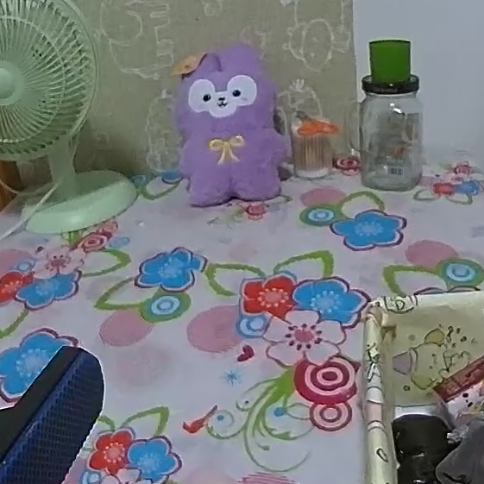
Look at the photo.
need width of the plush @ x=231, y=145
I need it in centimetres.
about 12.6 cm
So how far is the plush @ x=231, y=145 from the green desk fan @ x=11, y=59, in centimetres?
about 29.2 cm
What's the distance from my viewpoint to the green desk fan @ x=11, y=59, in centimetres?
about 50.2 cm
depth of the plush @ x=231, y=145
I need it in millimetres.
about 661 mm
